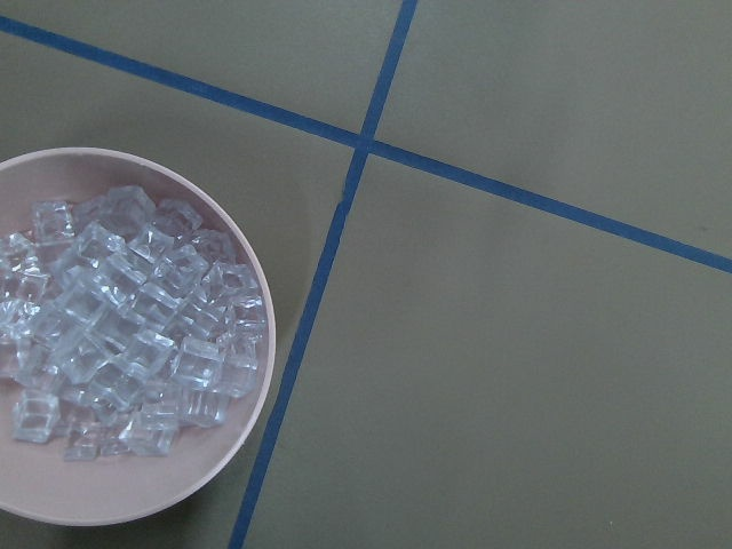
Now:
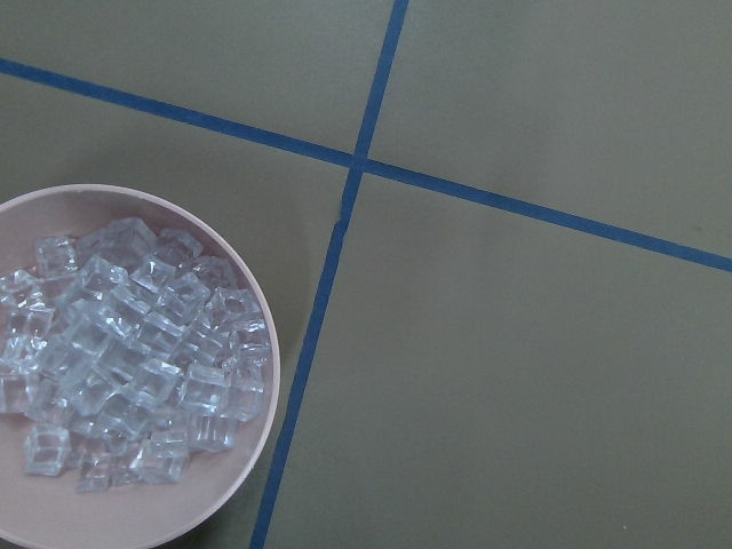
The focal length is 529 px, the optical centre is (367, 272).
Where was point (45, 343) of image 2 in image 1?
[38, 309]
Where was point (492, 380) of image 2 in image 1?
[487, 370]
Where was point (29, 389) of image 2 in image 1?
[20, 354]
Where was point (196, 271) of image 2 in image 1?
[194, 243]
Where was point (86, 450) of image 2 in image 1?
[75, 418]
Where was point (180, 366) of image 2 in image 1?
[174, 339]
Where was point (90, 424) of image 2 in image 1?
[81, 393]
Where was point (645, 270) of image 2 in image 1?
[647, 267]
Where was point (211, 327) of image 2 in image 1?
[207, 301]
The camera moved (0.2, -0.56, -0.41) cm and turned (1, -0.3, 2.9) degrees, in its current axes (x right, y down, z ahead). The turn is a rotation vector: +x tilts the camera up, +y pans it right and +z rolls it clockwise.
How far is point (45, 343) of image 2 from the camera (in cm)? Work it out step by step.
Same point in image 1: (38, 309)
Lens distortion: small
With the camera's turn undone = (38, 309) rotated by (-1, 0.3, -2.9) degrees = (44, 335)
Parallax in y = 335 - 343 = -8 px, too small to triangulate
Depth by eye: about 32.6 cm
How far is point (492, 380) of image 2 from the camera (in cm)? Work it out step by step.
Same point in image 1: (487, 370)
Lens distortion: small
With the camera's turn undone = (487, 370) rotated by (-1, 0.3, -2.9) degrees = (495, 373)
Parallax in y = 373 - 380 = -7 px, too small to triangulate
Depth by eye: about 39.4 cm
